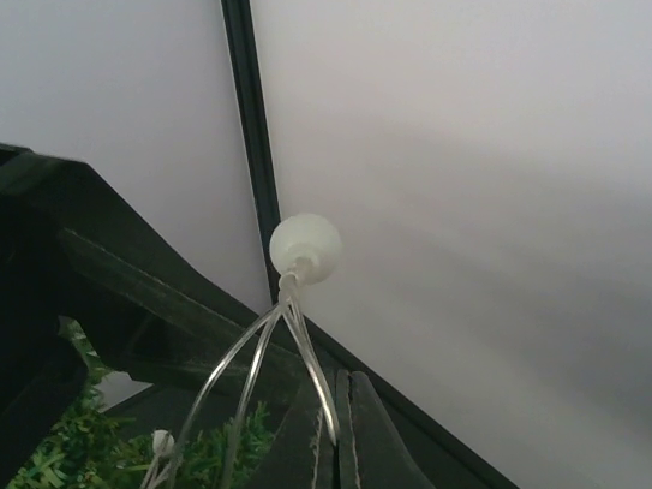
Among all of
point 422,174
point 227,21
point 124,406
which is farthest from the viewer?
point 124,406

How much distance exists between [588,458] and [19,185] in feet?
1.73

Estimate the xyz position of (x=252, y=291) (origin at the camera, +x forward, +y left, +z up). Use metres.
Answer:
(0.864, 0.134, -0.085)

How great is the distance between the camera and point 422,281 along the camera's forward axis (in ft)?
1.84

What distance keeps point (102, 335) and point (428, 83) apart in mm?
392

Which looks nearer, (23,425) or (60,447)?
(23,425)

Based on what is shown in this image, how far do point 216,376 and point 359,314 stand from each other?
23.98 inches

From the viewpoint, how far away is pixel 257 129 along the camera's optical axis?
71.9cm

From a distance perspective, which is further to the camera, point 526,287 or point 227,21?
point 227,21

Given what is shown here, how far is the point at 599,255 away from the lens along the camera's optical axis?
1.209ft

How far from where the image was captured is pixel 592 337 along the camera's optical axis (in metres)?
0.40

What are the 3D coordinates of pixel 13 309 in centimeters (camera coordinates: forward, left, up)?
(11.4, 7.7, -1.6)

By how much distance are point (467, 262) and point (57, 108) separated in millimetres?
515

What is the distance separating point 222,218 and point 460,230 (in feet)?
1.38

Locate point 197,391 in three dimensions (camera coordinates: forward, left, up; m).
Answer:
(0.125, 0.034, -0.039)

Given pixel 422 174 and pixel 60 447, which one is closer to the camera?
pixel 60 447

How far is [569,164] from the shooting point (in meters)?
0.36

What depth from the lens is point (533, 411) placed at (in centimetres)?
49.3

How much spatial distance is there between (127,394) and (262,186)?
404mm

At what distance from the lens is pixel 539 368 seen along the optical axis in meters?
0.46

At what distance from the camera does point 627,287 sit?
0.36 m

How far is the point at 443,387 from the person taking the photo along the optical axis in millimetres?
607

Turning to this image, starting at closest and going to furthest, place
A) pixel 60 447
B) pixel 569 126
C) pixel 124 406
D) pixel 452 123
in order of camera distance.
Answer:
pixel 60 447, pixel 569 126, pixel 452 123, pixel 124 406
